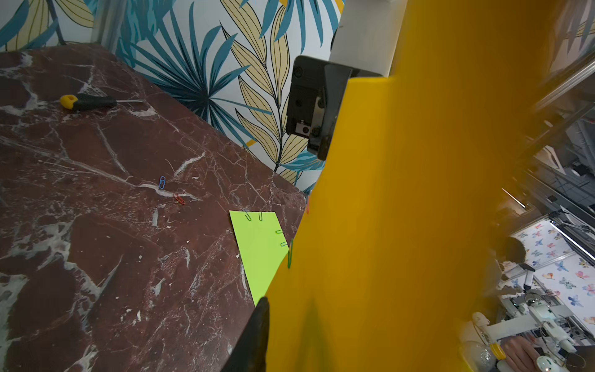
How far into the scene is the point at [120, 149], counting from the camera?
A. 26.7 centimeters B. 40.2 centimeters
B
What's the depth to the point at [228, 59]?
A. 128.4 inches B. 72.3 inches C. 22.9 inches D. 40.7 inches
C
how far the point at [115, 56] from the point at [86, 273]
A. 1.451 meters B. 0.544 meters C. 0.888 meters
B
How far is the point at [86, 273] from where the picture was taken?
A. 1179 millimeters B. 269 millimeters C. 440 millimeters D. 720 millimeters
B
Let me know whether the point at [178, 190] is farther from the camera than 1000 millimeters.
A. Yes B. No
B
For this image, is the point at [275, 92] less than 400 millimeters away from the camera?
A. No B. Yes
A
